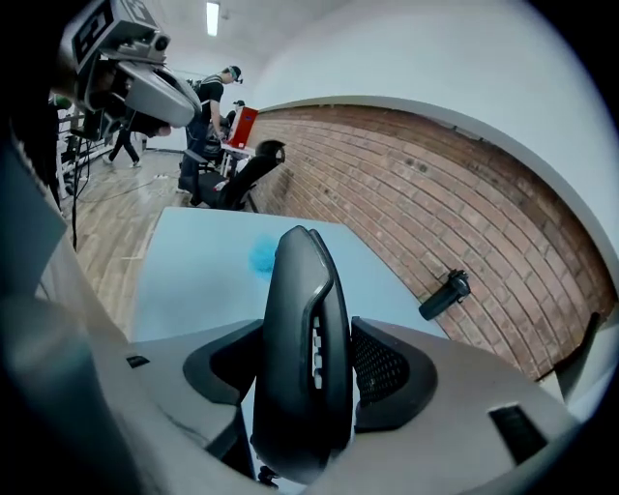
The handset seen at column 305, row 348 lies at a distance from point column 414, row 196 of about 27.2 inches.
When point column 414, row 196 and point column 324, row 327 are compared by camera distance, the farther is point column 414, row 196.
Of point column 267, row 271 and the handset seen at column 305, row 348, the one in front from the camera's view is the handset seen at column 305, row 348.
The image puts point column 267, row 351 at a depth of 3.4 inches.
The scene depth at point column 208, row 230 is 12.8 inches.
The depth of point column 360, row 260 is 21.8 inches.
